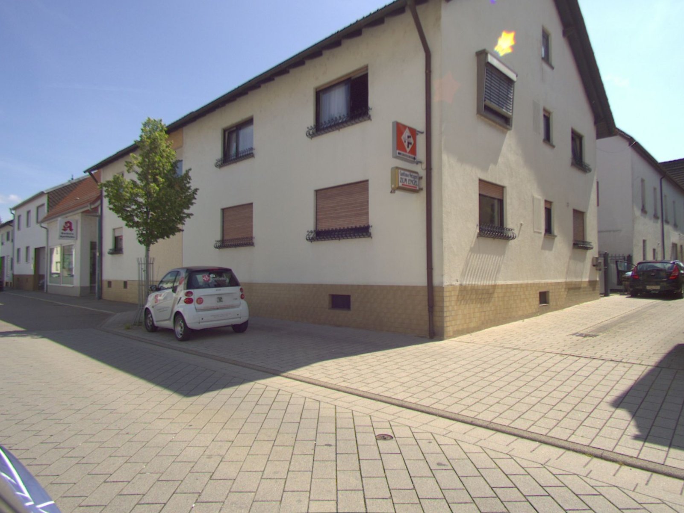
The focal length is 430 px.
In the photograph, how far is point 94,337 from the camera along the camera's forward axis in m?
9.62

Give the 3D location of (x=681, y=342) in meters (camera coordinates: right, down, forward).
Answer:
(6.02, 1.49, 7.48)

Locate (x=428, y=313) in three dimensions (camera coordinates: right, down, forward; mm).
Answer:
(1814, 1153, 8909)

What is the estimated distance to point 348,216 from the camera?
10.7 m

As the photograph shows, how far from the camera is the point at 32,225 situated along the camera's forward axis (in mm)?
36288

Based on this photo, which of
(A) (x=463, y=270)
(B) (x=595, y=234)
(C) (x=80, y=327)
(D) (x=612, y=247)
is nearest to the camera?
(A) (x=463, y=270)

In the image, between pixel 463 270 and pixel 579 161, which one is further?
pixel 579 161

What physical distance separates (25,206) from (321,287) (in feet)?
127

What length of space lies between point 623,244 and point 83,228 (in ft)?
98.9

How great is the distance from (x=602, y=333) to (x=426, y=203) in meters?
4.45

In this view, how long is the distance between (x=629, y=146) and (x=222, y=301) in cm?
2079

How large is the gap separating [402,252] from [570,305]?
7594mm

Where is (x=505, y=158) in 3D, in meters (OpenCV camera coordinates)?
(4.12, -2.41, 10.69)

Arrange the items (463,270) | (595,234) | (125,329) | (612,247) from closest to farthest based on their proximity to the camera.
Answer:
(463,270)
(125,329)
(595,234)
(612,247)

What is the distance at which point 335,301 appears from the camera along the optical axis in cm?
1105

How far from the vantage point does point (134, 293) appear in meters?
20.1

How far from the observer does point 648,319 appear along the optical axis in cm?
1031

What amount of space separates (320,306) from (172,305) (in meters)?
3.61

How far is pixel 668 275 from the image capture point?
16.3m

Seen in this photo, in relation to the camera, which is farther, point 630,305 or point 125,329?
point 630,305

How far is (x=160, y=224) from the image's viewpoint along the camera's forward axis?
11.5m

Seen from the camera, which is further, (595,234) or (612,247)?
(612,247)

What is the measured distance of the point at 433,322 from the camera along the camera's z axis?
345 inches
